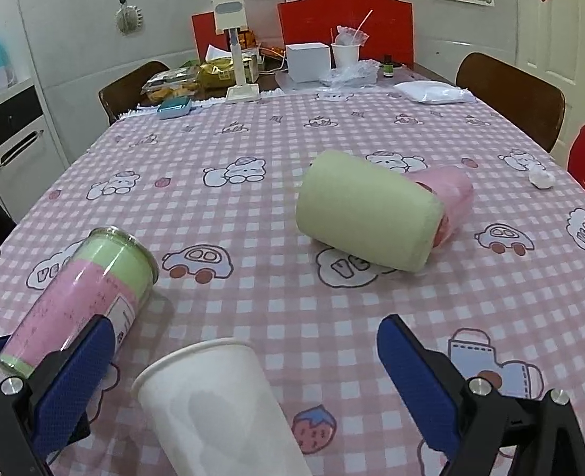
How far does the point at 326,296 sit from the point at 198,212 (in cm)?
17.3

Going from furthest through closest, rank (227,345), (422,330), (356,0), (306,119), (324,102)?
(356,0), (324,102), (306,119), (422,330), (227,345)

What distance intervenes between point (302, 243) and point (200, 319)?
0.113m

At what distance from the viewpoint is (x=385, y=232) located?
23.1 cm

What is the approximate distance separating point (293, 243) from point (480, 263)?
17.5cm

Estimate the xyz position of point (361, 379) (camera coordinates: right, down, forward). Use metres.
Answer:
(0.046, 0.090, 0.195)

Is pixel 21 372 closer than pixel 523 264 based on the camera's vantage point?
Yes

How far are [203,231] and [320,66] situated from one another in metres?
0.586

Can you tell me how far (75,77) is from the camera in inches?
40.06

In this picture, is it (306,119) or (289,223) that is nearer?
(289,223)

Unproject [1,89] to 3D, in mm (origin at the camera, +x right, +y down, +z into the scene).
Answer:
(-1208, -635, 871)

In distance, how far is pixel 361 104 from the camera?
580 mm

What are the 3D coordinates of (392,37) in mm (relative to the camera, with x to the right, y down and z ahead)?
(326, -596, 832)

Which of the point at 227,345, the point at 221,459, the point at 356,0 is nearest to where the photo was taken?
the point at 221,459

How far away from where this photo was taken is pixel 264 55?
94.9 centimetres

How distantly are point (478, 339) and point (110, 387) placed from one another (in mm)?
265

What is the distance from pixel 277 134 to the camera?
0.487 m

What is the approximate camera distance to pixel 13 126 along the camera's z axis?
89.8cm

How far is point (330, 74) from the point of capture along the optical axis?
27.73 inches

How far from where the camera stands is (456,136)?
1.525 ft

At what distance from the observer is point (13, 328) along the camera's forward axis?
217 mm

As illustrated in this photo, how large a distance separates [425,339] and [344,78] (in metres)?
0.614

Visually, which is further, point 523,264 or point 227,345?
point 523,264
